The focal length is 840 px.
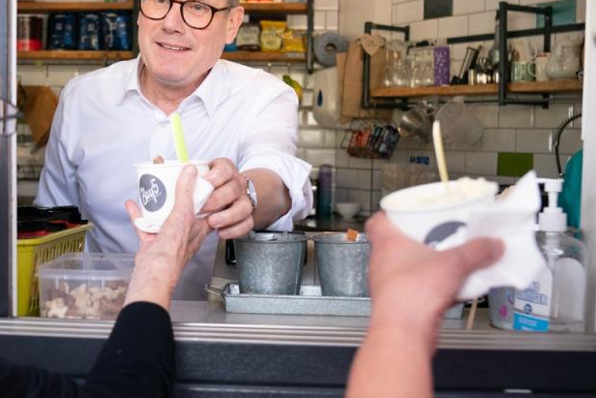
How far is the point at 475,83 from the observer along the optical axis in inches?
175

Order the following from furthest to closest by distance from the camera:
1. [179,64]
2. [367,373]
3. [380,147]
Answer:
[380,147] > [179,64] > [367,373]

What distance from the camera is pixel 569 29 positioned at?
416 centimetres

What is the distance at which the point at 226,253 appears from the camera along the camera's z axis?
208 cm

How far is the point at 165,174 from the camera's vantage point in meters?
1.38

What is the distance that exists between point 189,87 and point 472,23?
283cm

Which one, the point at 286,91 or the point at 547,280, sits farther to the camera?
the point at 286,91

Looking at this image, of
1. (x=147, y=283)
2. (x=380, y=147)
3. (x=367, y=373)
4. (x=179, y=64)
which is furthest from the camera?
(x=380, y=147)

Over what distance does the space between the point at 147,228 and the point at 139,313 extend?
28 centimetres

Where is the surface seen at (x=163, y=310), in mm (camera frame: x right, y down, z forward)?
(-189, 157, 1177)

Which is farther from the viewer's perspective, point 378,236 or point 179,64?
point 179,64

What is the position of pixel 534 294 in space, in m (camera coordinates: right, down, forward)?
(0.38, 0.15, 1.38)

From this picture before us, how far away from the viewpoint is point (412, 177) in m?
4.90

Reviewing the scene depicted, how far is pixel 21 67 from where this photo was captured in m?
5.68

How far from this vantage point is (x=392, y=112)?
207 inches

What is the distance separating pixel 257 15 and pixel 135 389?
4555 mm

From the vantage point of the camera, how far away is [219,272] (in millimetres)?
1976

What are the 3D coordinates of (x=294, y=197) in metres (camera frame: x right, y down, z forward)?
(-0.01, 0.00, 2.01)

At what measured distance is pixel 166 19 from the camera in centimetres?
223

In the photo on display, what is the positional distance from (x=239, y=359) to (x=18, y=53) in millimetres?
4664

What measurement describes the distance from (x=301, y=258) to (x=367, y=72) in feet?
11.5

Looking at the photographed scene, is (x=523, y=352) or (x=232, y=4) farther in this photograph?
(x=232, y=4)

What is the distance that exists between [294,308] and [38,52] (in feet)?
14.1
